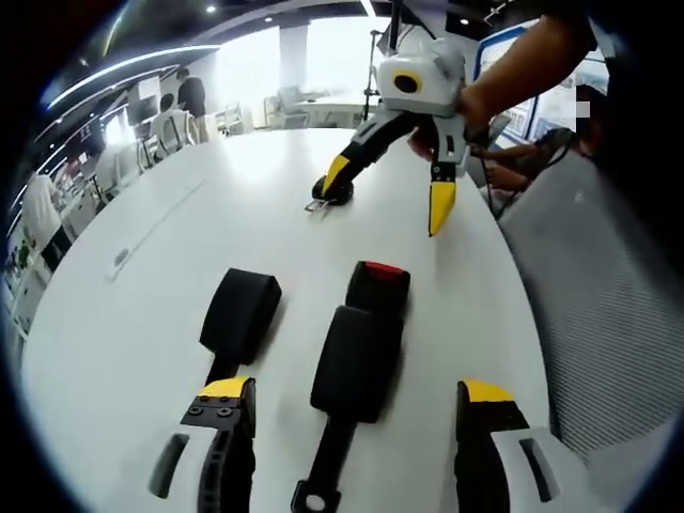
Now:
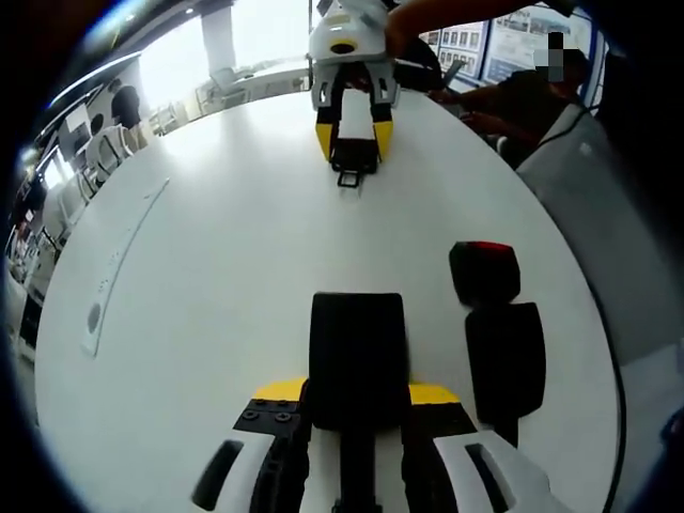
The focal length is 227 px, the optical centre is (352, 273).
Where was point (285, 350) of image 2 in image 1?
hidden
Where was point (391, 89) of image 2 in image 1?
moved
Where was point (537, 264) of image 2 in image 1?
[475, 290]
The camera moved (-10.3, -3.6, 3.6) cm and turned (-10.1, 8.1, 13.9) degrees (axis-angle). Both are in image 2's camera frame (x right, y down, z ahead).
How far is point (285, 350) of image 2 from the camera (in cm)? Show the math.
In image 1: hidden, so can't triangulate
Estimated depth ≈ 14.2 cm
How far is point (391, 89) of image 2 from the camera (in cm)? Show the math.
In image 1: it moved, so can't triangulate
Estimated depth ≈ 18.4 cm
